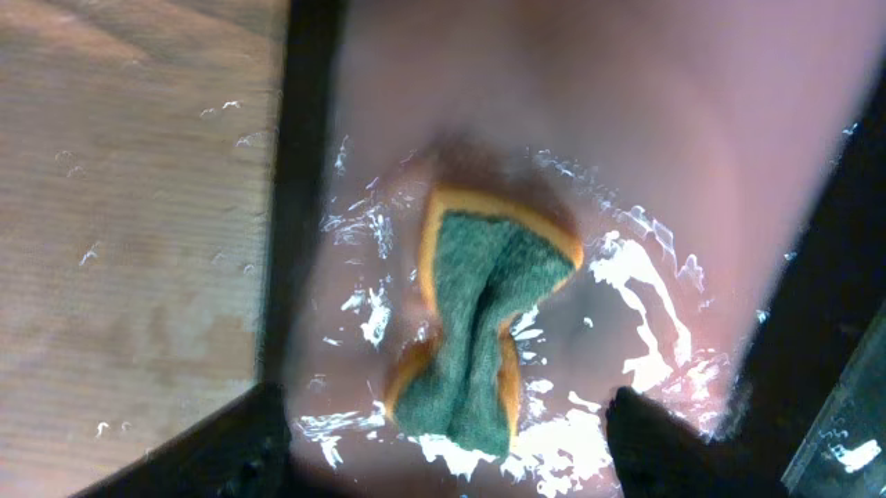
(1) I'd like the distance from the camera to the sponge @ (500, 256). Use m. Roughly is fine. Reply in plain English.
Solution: It's about 0.14 m away.
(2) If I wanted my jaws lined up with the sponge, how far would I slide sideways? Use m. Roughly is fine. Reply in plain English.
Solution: About 0.02 m to the right, I think.
